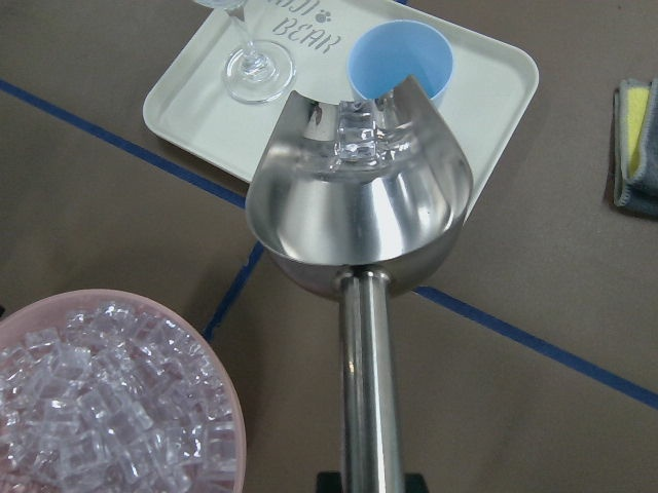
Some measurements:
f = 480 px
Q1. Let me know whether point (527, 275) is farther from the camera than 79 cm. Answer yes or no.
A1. no

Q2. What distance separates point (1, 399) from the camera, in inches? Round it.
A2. About 12 in.

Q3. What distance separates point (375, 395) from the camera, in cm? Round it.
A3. About 12 cm.

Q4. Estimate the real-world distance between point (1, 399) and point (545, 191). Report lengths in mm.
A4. My estimate is 423 mm.

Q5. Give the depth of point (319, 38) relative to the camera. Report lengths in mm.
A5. It's about 456 mm away.

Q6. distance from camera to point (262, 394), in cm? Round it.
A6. Maybe 36 cm.

